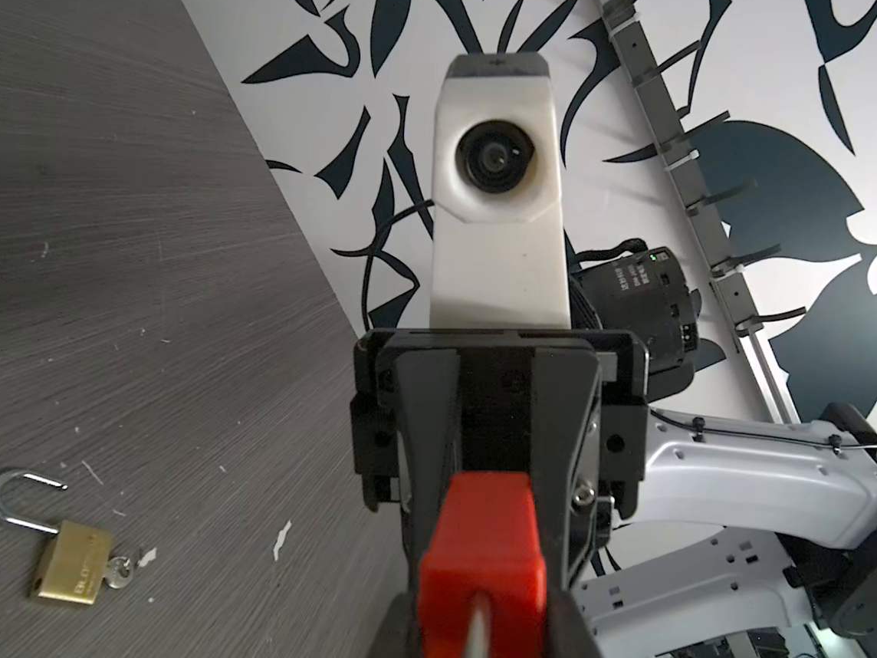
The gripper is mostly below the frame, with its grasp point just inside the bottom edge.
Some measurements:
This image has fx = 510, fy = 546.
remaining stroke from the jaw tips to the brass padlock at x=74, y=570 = 12.3 cm.
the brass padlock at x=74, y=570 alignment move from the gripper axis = 20.2 cm to the left; 12.9 cm down.
